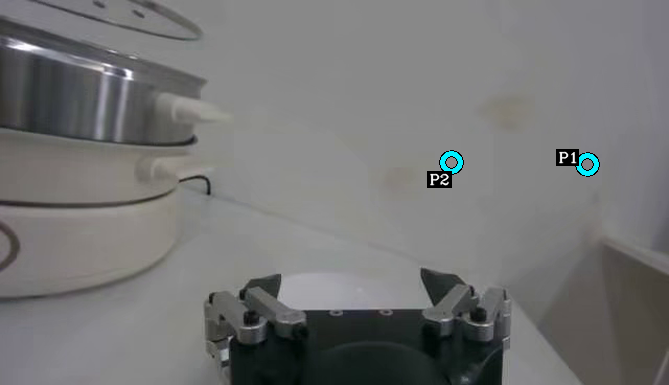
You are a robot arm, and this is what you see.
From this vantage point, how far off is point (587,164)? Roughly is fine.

Close to 621 millimetres.

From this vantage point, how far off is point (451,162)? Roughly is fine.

Maybe 647 millimetres.

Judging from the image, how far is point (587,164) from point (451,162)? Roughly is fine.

Roughly 244 millimetres in a straight line.

